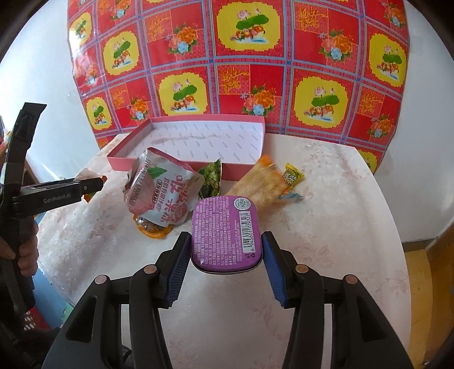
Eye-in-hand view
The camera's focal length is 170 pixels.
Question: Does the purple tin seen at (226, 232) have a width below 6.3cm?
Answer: yes

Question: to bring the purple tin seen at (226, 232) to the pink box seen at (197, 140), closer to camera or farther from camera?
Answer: farther

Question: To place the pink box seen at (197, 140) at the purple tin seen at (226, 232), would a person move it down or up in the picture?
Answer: down

